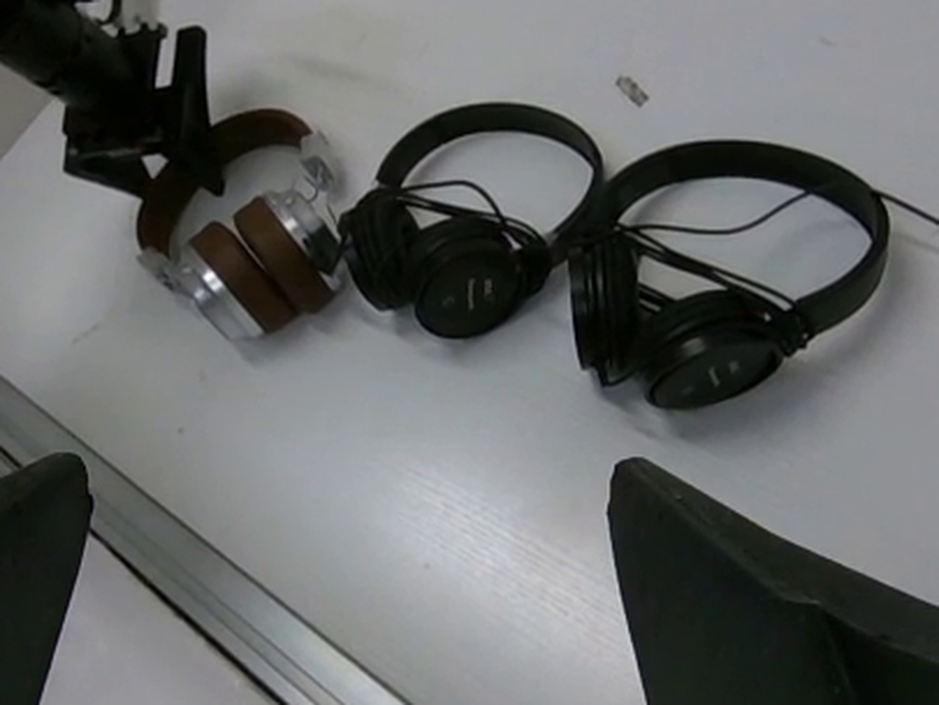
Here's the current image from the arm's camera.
Carrying the brown headband to the headphones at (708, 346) means a horizontal move to the right in the frame.
Along the image's vertical axis, the brown headband is displaced from the headphones in this direction: up.
the headphones is the destination; in depth from the camera, the brown headband goes closer
